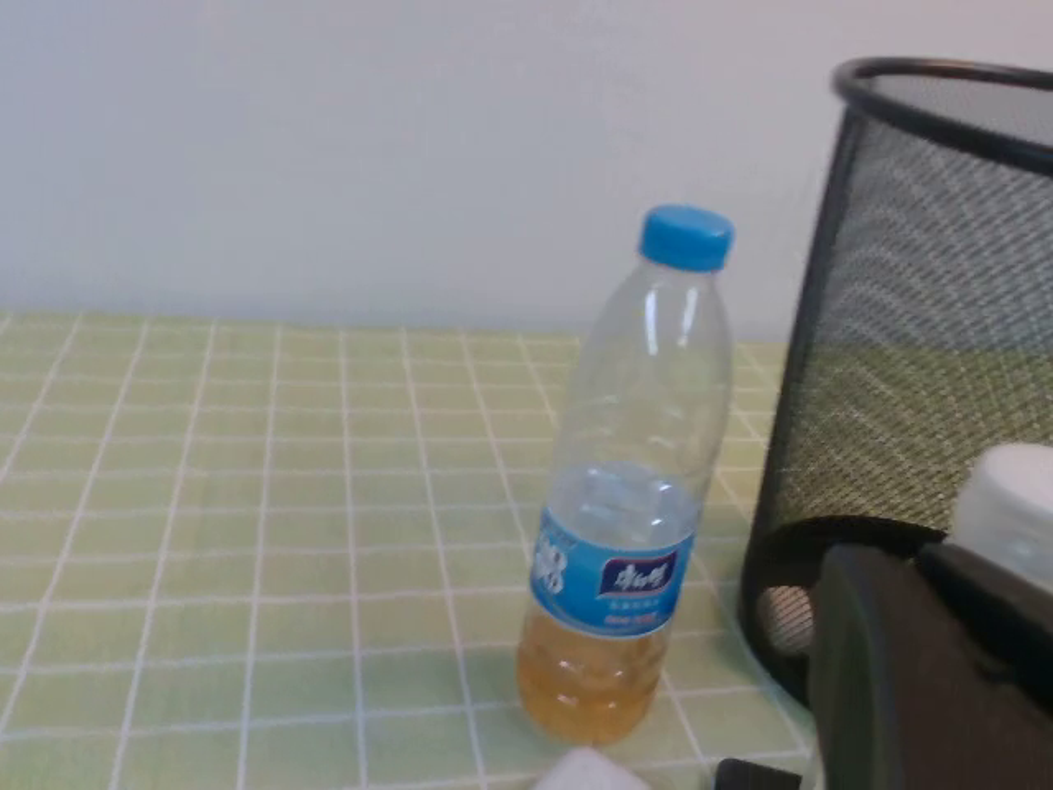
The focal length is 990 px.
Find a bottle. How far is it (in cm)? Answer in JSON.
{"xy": [645, 415], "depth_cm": 35.4}
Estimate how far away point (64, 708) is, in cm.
41.1
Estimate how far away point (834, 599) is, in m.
0.101
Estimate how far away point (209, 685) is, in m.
0.430
